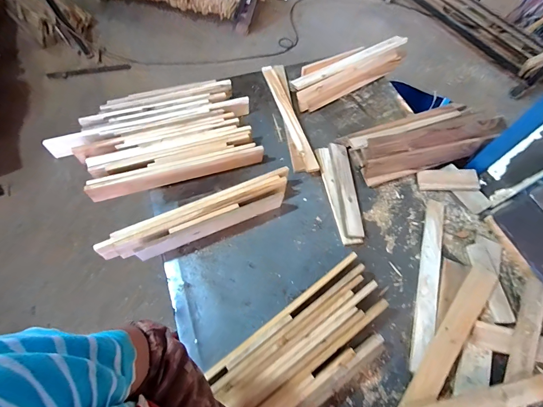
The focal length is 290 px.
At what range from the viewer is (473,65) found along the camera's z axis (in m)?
2.207

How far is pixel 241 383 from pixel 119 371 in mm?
440

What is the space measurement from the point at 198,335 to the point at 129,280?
2.757 feet

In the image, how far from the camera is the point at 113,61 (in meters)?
2.041

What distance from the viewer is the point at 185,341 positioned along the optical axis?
69.0 cm

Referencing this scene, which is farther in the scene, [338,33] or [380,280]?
[338,33]

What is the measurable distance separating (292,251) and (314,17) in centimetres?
209.5

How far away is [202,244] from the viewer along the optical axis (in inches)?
32.16

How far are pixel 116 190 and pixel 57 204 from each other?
3.287ft

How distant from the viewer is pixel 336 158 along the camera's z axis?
3.044 ft

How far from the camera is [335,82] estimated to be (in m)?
1.084

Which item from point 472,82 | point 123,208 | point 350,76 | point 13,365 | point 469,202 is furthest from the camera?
point 472,82

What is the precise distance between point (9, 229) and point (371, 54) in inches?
76.36

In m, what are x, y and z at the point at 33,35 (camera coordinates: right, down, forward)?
(-1.683, -1.189, 2.028)

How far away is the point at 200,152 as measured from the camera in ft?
2.864

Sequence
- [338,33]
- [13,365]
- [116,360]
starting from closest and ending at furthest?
1. [13,365]
2. [116,360]
3. [338,33]

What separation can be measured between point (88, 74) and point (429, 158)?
2182 mm

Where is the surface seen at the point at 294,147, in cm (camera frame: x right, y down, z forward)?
(7.6, -18.7, 95.4)

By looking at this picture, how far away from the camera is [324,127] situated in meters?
1.017

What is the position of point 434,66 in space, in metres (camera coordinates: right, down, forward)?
(1.205, -1.012, 2.111)

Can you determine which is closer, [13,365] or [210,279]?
[13,365]

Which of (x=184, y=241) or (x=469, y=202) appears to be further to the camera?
(x=469, y=202)

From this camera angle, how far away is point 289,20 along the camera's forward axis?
7.595 feet
